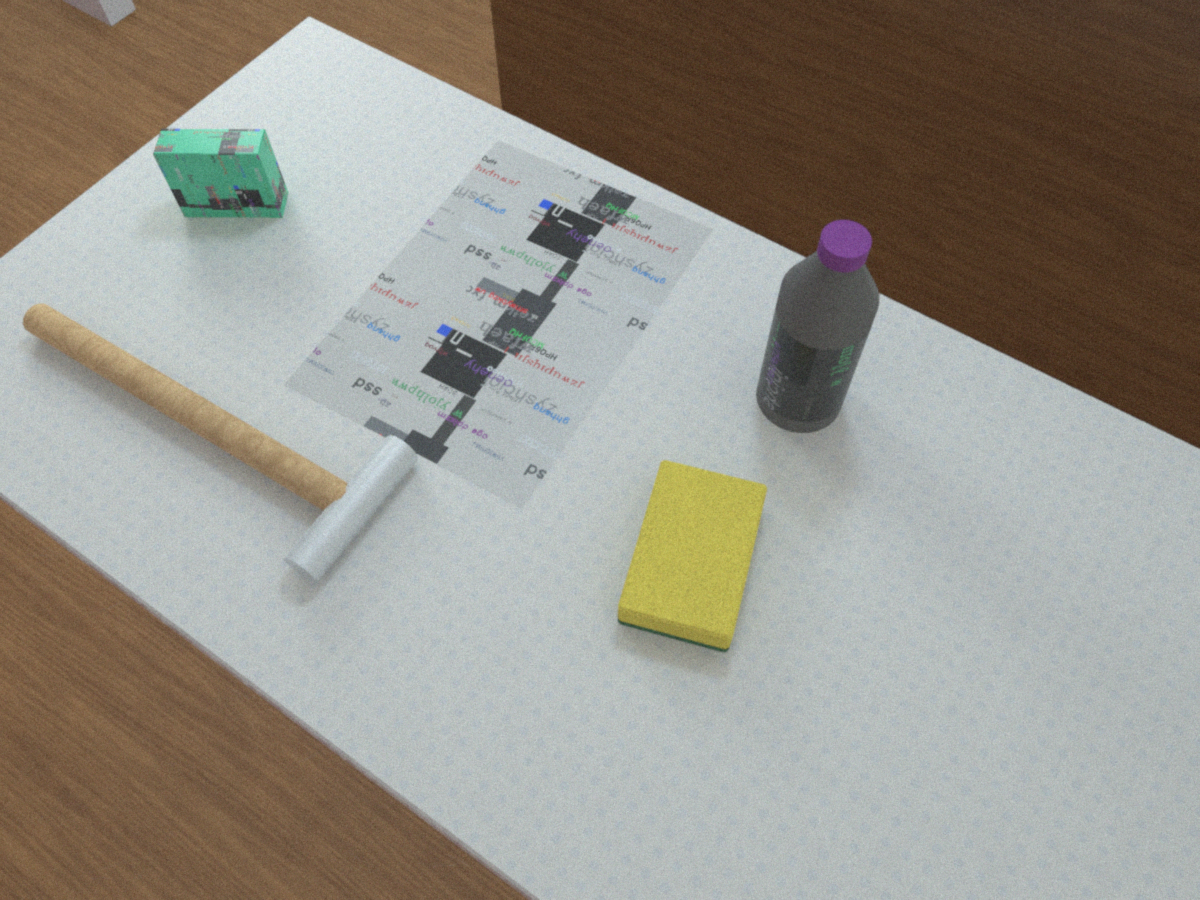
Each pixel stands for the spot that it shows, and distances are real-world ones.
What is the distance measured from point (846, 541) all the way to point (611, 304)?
0.851 feet

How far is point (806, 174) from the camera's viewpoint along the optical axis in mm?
1137

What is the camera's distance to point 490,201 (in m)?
0.853

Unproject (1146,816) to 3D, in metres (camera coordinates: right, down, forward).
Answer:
(0.323, 0.217, 0.602)

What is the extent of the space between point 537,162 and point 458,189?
7.3cm

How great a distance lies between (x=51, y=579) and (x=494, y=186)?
1031 mm

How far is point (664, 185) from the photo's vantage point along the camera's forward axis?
1.291m

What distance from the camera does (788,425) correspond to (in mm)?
732

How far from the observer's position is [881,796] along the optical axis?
0.608m

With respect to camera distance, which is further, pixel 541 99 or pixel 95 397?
pixel 541 99

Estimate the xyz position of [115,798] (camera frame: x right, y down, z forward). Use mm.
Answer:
(-632, 455, 1328)

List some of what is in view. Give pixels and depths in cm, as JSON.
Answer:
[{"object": "hammer", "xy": [243, 442], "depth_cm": 70.6}]

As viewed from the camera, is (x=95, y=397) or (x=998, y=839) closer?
(x=998, y=839)

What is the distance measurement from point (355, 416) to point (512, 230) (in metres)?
0.210

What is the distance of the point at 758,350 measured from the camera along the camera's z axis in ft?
2.542

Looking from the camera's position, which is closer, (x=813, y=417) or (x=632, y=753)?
(x=632, y=753)

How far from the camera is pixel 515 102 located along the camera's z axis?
52.82 inches

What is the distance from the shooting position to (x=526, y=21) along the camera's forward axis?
3.993ft
